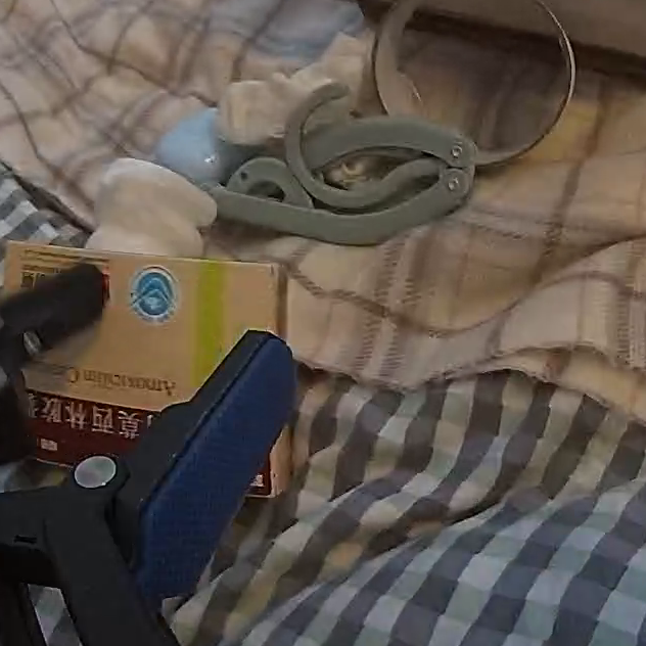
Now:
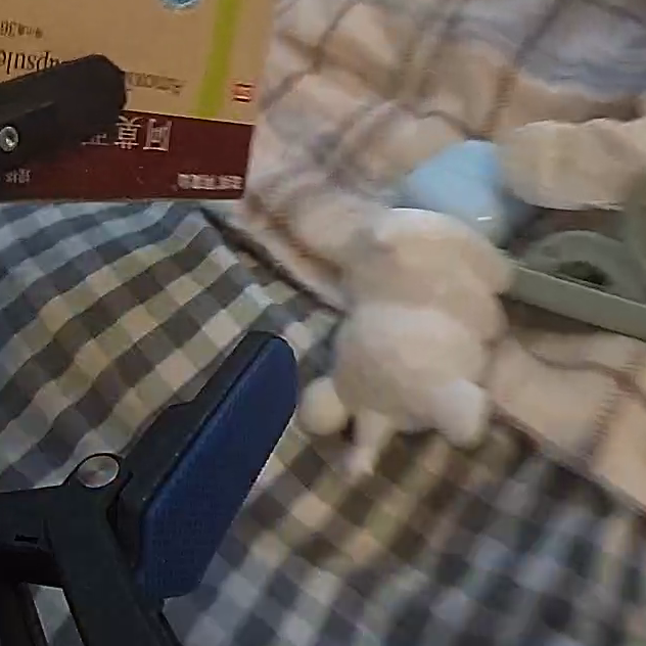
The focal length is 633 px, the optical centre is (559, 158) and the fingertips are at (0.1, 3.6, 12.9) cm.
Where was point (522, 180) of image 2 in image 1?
[224, 127]
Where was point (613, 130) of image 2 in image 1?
[282, 79]
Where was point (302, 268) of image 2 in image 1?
[85, 213]
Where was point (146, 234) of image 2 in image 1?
out of view
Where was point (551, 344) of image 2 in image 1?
[245, 250]
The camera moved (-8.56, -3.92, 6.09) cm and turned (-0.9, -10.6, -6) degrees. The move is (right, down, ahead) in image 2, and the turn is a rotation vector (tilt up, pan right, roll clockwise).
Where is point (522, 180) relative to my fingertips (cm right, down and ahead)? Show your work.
In image 1: (224, 127)
Lens distortion: too large to triangulate
Depth by eye ≈ 21.8 cm
Right of the camera = (x - centre x) × depth / focal length = (522 - 559) × 21.8 / 633 = -1.3 cm
Down from the camera = (y - centre y) × depth / focal length = (180 - 158) × 21.8 / 633 = 0.8 cm
From the fingertips = (right, down, depth) - fingertips = (-1.3, 0.8, 21.8) - (0.1, 3.6, 12.9) = (-1.4, -2.8, 8.9) cm
Between the fingers? no
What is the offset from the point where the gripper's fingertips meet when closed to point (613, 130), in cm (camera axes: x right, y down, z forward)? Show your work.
In image 1: (282, 79)
Lens distortion: too large to triangulate
Depth by eye ≈ 21.0 cm
Right of the camera = (x - centre x) × depth / focal length = (613 - 559) × 21.0 / 633 = 1.8 cm
Down from the camera = (y - centre y) × depth / focal length = (130 - 158) × 21.0 / 633 = -0.9 cm
From the fingertips = (right, down, depth) - fingertips = (1.8, -0.9, 21.0) - (0.1, 3.6, 12.9) = (1.7, -4.5, 8.1) cm
Between the fingers? no
